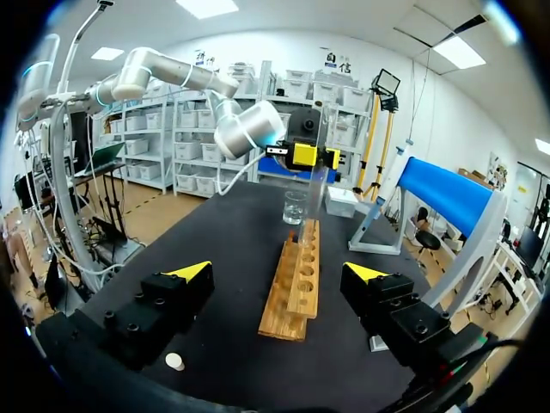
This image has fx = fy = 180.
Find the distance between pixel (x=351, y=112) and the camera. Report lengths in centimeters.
160.0
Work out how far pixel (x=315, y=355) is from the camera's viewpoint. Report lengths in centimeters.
18.3
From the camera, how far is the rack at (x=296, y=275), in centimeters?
23.2
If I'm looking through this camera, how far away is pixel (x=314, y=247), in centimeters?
30.2
